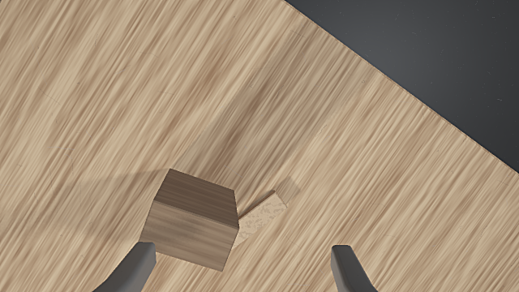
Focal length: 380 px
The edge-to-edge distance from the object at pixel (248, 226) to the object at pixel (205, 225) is 0.004 m.
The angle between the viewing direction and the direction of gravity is 12 deg.
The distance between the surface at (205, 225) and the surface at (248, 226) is 0.085 m.
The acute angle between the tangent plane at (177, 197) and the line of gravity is 0 deg.
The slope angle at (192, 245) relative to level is 0 deg.
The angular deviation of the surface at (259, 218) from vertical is 90 deg.
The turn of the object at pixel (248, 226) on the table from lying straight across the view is 37 deg.
